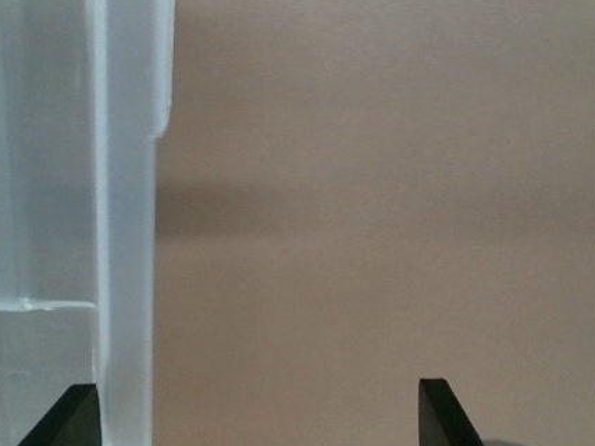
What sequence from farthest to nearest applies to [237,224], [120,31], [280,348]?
1. [280,348]
2. [237,224]
3. [120,31]

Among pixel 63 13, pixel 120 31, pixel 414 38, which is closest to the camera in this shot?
pixel 120 31

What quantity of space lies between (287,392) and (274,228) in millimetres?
126

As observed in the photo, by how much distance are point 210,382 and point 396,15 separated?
0.869 ft

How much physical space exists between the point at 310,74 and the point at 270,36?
0.03 meters

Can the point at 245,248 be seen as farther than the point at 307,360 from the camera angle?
No

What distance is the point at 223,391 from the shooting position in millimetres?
378

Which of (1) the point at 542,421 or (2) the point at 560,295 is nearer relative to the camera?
(2) the point at 560,295

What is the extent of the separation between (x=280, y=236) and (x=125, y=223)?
17.8 centimetres

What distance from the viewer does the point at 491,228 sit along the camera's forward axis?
0.35 metres

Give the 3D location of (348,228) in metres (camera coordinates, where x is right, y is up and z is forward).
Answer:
(0.032, -0.003, 0.342)

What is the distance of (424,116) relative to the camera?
0.32 m

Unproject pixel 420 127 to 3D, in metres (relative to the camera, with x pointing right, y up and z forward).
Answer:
(0.074, 0.058, 0.321)

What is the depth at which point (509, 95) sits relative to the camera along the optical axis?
320 millimetres

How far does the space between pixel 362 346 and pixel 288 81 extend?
7.44 inches

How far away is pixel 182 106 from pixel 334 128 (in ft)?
0.29

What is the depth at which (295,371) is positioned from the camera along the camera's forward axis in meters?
0.38

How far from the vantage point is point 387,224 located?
344mm

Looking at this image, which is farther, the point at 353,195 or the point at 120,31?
the point at 353,195

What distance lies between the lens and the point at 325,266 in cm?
35.0

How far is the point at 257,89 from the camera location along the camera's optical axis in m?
0.30

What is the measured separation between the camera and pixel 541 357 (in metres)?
0.40

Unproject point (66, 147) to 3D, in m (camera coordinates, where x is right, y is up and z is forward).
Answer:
(-0.121, 0.039, 0.279)
